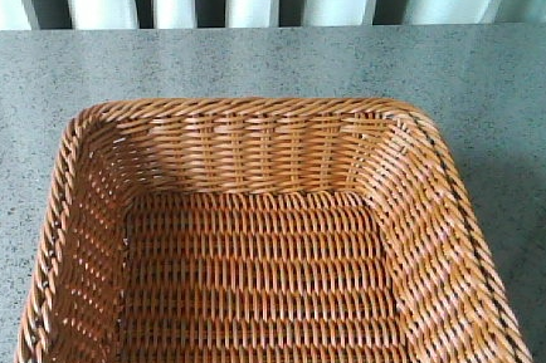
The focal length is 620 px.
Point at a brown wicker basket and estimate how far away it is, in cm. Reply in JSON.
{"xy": [248, 254], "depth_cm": 40.3}
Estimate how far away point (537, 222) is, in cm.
44.4
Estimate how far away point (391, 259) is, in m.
0.396
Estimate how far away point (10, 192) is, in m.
0.450
